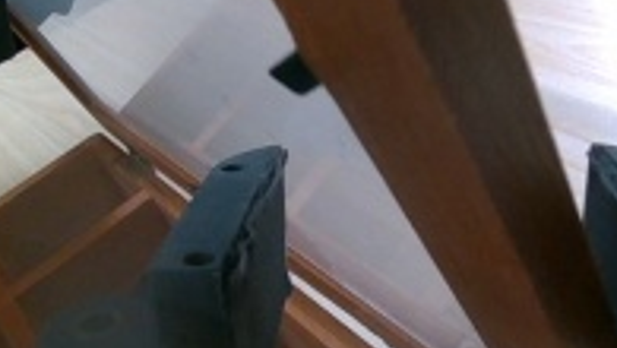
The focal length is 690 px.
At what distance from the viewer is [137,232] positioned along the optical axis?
0.819 ft

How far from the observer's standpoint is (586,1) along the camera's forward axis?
341 mm

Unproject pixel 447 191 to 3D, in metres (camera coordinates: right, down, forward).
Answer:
(0.013, 0.002, 0.063)

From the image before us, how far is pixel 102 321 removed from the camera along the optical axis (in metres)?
0.070

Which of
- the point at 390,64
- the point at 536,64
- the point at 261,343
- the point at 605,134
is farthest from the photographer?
the point at 536,64

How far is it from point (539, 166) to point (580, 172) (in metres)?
0.208

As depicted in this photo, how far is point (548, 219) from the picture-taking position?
0.068m

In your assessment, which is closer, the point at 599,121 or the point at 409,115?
the point at 409,115

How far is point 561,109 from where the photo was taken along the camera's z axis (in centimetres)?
28.8

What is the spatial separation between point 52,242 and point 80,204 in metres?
0.018

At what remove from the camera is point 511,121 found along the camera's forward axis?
6.0 cm

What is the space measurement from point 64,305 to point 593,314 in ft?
0.670

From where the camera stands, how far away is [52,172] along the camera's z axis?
29.3 cm

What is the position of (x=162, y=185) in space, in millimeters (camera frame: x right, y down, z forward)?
(-52, 4, 259)

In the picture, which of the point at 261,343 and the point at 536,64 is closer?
the point at 261,343

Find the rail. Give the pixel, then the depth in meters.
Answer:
(450,143), 0.057 meters

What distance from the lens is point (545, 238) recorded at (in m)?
0.068

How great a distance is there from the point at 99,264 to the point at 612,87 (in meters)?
0.218
